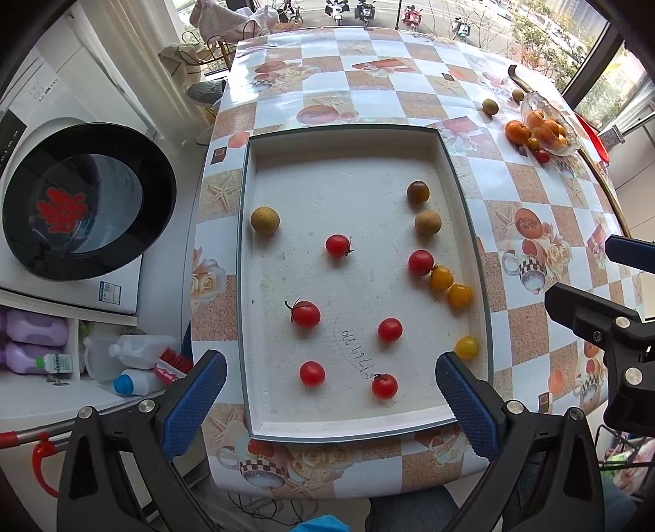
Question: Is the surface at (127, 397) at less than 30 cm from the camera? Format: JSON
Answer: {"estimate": false}

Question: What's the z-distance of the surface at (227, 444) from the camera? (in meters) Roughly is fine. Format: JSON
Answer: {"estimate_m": 0.20}

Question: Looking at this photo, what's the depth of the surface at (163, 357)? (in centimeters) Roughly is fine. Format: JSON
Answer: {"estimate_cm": 60}

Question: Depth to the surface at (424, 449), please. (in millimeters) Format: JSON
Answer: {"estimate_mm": 189}

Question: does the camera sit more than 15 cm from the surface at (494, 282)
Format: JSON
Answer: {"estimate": true}

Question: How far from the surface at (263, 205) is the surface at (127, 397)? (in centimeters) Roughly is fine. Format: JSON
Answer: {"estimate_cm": 72}

